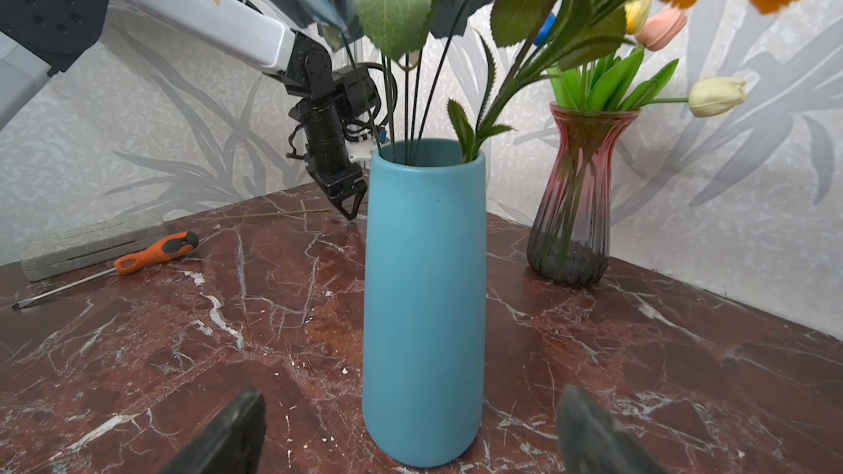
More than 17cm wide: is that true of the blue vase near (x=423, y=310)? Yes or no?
No.
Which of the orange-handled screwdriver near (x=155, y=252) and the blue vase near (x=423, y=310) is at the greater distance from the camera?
The orange-handled screwdriver.
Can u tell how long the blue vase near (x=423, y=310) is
Roughly 22.7cm.
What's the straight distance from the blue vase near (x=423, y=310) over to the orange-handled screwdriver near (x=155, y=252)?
Roughly 45.9cm.
